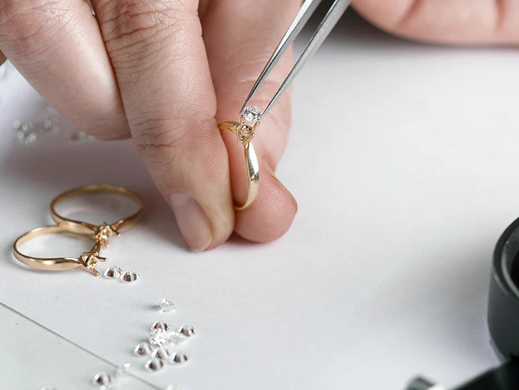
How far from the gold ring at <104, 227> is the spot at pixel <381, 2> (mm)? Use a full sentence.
The actual distance between the spot at pixel <381, 2> and the gold ring at <104, 227> is close to 112 mm.
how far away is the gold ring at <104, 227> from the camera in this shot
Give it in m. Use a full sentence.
The gold ring at <104, 227> lies at roughly 0.250 m from the camera.
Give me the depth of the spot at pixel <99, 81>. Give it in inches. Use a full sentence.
The distance between the lens and the spot at pixel <99, 81> is 9.9 in.
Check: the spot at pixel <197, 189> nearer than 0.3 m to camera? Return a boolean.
true
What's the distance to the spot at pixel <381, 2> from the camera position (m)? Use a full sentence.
In camera coordinates, the spot at pixel <381, 2> has a depth of 0.317 m.
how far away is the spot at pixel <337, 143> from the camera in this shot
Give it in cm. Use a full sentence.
The camera is separated from the spot at pixel <337, 143> by 28.6 cm.
